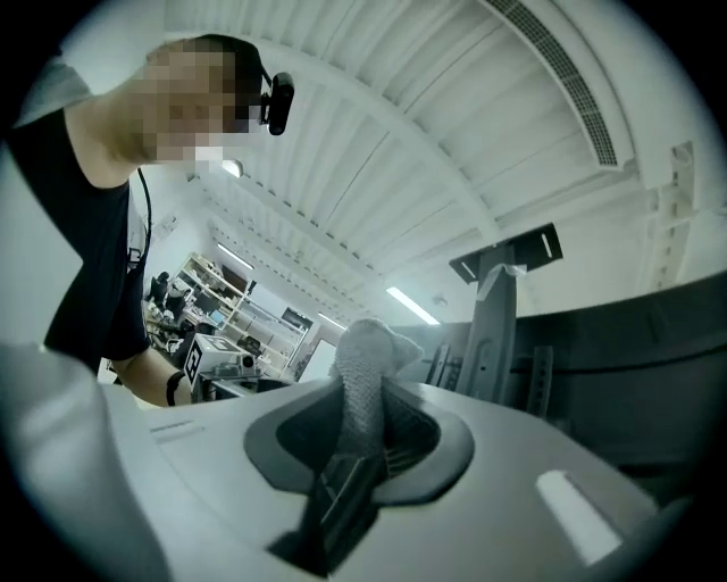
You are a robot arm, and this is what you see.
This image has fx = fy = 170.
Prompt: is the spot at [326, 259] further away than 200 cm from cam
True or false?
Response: True

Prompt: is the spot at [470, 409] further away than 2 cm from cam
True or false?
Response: True

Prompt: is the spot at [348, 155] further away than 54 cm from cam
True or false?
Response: True

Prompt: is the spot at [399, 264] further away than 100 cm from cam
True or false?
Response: True

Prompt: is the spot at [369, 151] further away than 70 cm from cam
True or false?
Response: True

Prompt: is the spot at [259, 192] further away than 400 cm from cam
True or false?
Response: False

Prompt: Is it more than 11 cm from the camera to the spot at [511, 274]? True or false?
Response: True

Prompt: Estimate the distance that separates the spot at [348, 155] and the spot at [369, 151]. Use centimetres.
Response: From the spot at [348, 155] to the spot at [369, 151] it is 21 cm.

